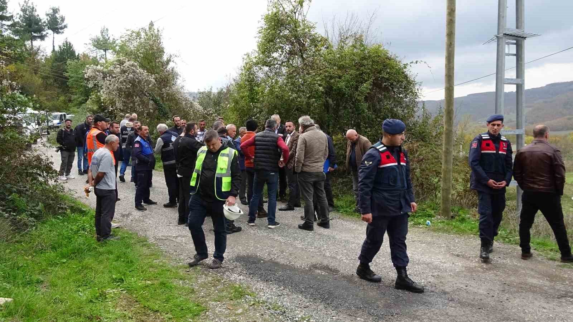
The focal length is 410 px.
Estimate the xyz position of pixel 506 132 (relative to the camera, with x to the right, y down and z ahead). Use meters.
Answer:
(4.14, -0.53, 7.78)

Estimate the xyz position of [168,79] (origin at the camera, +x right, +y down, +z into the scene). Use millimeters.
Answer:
(-6539, -4508, 23016)

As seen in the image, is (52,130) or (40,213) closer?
(40,213)

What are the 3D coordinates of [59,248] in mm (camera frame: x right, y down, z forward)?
(-3312, 1281, 6035)

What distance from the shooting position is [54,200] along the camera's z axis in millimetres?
7941

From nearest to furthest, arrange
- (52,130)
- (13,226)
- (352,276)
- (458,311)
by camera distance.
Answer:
(458,311) → (352,276) → (13,226) → (52,130)

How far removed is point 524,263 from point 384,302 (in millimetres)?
2703

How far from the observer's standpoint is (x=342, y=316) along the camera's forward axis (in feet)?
13.7

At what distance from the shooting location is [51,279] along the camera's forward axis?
4949 millimetres

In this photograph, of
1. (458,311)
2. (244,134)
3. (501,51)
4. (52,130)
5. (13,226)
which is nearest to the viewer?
(458,311)

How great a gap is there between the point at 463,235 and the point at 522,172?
1837 mm

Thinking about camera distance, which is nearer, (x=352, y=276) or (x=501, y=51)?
(x=352, y=276)

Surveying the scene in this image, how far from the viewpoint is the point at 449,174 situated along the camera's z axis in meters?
8.41

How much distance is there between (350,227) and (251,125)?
110 inches

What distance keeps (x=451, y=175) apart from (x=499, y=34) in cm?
294

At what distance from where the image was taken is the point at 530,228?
20.3ft

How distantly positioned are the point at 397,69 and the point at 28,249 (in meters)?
10.3

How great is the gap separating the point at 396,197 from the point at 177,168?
437 centimetres

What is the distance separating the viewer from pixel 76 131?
12.9 meters

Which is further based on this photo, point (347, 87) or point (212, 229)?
point (347, 87)

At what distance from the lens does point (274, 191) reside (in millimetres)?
7887

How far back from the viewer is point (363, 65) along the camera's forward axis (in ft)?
40.7

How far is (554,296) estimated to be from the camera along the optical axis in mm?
4742
